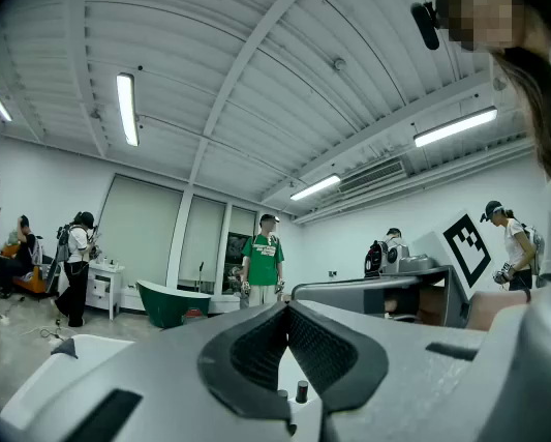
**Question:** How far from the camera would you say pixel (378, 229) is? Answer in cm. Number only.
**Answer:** 296.5

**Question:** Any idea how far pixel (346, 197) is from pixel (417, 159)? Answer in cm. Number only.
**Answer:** 162.6

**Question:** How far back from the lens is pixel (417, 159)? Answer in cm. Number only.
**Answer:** 215.3

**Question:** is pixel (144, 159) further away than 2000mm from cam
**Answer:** Yes

